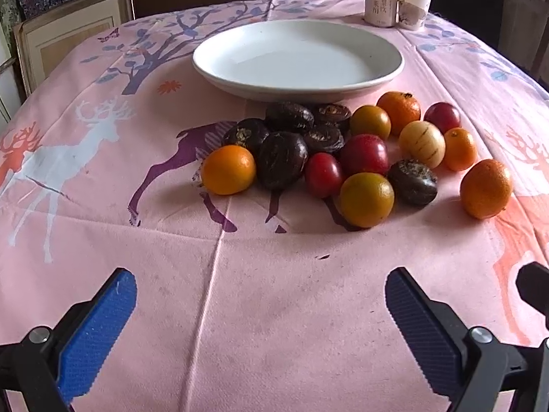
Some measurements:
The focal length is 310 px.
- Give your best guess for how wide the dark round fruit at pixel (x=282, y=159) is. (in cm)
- about 3.8 centimeters
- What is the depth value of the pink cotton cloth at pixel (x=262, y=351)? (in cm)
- about 14.4 centimeters
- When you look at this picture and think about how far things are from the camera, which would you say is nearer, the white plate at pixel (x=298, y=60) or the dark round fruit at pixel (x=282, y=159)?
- the dark round fruit
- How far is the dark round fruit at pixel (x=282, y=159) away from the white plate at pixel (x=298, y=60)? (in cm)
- about 21.6 centimeters
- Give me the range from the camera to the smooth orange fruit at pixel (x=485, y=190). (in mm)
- about 171 millimeters
